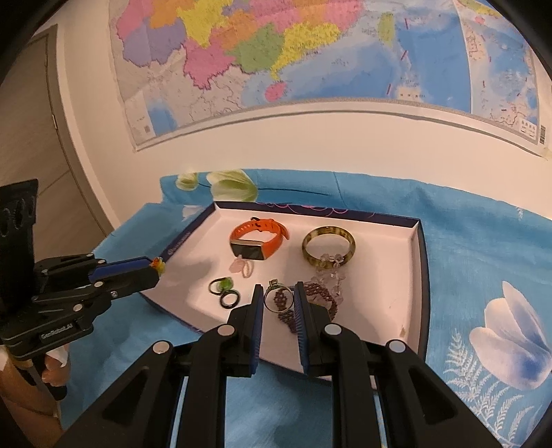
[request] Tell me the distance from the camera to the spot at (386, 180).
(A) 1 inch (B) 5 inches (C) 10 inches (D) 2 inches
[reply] C
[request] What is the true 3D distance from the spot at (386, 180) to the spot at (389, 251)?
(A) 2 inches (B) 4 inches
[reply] B
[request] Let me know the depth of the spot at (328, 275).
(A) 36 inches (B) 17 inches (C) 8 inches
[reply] C
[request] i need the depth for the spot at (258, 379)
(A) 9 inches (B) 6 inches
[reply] B
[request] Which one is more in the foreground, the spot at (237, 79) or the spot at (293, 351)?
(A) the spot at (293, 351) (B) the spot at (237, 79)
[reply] A
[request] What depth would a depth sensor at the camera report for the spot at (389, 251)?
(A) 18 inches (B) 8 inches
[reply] B
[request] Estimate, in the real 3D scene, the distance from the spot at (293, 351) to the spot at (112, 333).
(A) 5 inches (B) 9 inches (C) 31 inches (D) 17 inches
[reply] B
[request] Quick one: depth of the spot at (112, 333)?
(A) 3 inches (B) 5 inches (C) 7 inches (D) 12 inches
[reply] C
